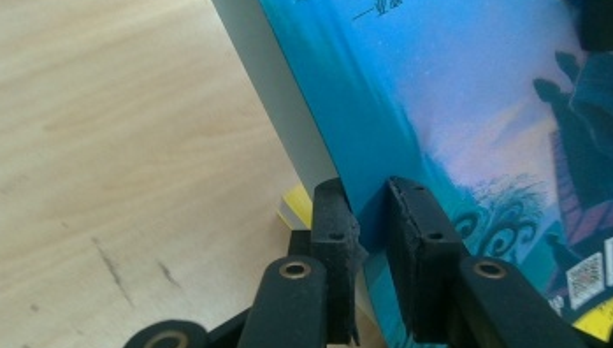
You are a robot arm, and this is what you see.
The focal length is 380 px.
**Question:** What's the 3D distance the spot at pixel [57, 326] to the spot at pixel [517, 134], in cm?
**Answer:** 22 centimetres.

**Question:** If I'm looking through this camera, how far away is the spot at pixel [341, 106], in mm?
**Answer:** 96 millimetres.

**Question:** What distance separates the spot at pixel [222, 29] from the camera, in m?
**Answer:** 0.30 metres.

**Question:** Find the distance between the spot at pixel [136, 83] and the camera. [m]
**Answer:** 0.26 metres.

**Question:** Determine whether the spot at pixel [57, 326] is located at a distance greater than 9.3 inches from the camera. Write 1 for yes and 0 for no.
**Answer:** 0

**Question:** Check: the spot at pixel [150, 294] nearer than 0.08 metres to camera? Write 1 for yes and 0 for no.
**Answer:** 0

